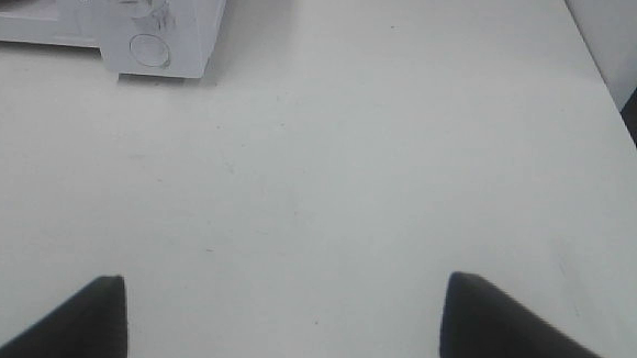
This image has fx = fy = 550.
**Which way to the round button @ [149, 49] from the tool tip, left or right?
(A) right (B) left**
(B)

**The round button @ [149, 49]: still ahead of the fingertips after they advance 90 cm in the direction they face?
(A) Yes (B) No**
(B)

